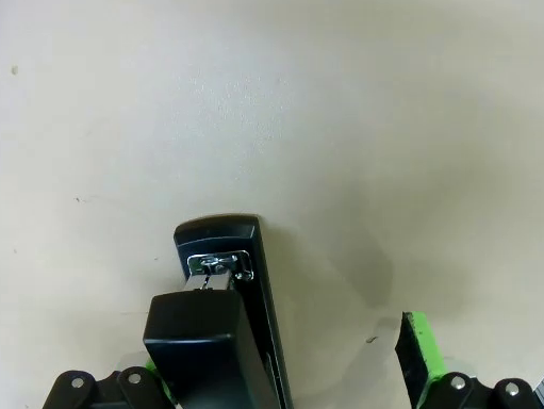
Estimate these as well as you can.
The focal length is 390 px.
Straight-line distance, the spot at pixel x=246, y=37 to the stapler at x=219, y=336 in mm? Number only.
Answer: 96
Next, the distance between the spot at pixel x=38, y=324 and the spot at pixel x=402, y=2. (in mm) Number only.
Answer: 227
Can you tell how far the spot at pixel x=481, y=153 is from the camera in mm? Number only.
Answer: 131
